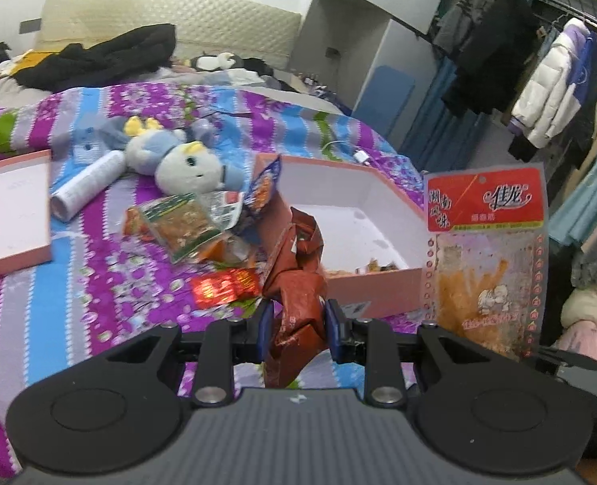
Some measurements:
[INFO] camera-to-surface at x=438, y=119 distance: 2.277m.
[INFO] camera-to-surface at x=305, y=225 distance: 0.180m.
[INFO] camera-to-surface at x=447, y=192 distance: 0.225m.
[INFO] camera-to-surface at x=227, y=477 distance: 0.038m.
